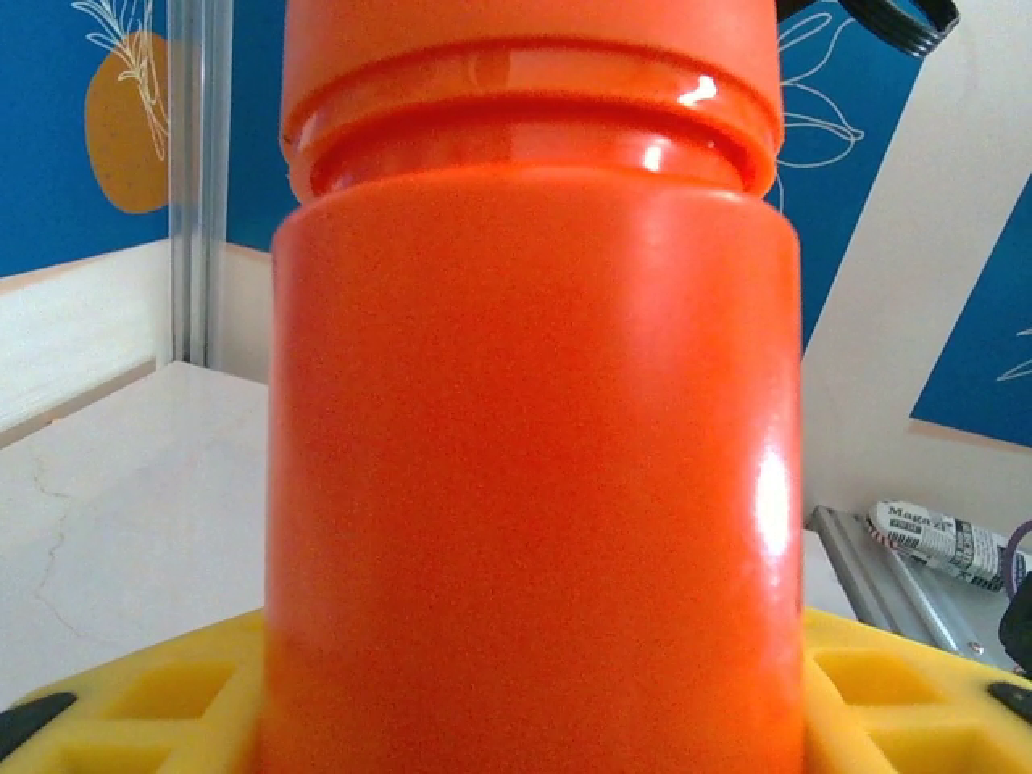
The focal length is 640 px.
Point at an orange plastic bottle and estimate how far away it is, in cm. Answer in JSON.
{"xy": [536, 491], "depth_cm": 5.0}
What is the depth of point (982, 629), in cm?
54.9
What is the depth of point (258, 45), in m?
0.617
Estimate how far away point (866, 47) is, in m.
0.538
